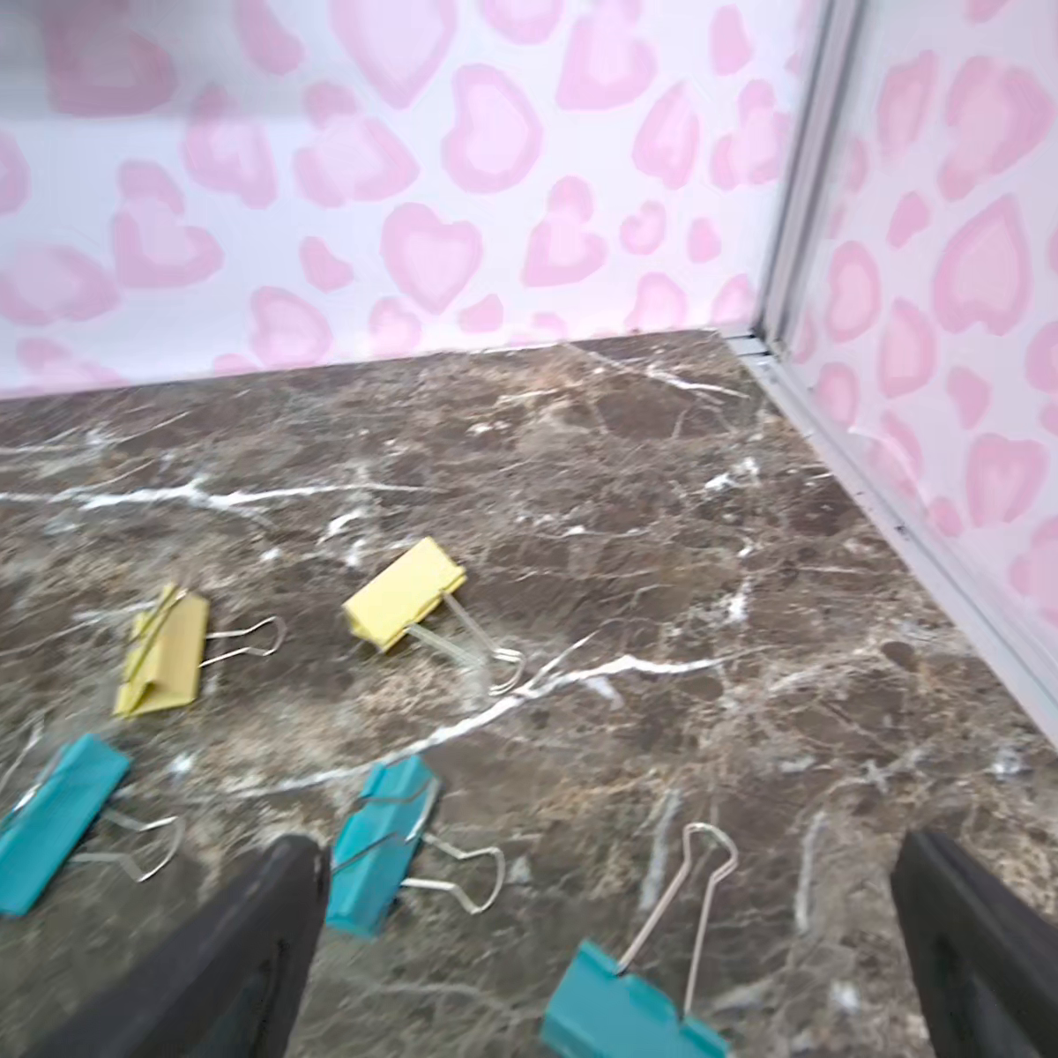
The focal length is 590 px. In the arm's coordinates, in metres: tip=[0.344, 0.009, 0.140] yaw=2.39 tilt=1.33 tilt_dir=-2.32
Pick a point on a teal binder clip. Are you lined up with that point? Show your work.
Teal binder clip: at (611, 1016)
Spot straight below the gripper: (598, 1045)
Offset right in the image ≈ 0.004 m
Offset up in the image ≈ 0.006 m
Image right, in the arm's axes = (cos(yaw), sin(yaw)) = (cos(2.39), sin(2.39)) = (-0.731, 0.683)
Image up, in the arm's axes = (-sin(yaw), cos(yaw)) = (-0.683, -0.731)
Move = offset right * image right + offset up * image up = 0.004 * (-0.731, 0.683) + 0.006 * (-0.683, -0.731) = (-0.007, -0.002) m
New position = tip + move = (0.344, 0.009) + (-0.007, -0.002) = (0.337, 0.007) m
Length of the move = sqrt((-0.007)^2 + (-0.002)^2) = 0.007 m
Lined up (within 0.02 m)? 0.007 < 0.02, so yes
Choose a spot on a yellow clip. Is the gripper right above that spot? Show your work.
Yellow clip: at (406, 592)
Spot straight below the gripper: (598, 1045)
Offset right in the image ≈ -0.092 m
Offset up in the image ≈ 0.153 m
Image right, in the arm's axes = (cos(yaw), sin(yaw)) = (cos(2.39), sin(2.39)) = (-0.731, 0.683)
Image up, in the arm's axes = (-sin(yaw), cos(yaw)) = (-0.683, -0.731)
Move = offset right * image right + offset up * image up = -0.092 * (-0.731, 0.683) + 0.153 * (-0.683, -0.731) = (-0.037, -0.175) m
New position = tip + move = (0.344, 0.009) + (-0.037, -0.175) = (0.307, -0.166) m
Length of the move = sqrt((-0.037)^2 + (-0.175)^2) = 0.179 m
Lined up (within 0.02 m)? 0.179 >= 0.02, so no
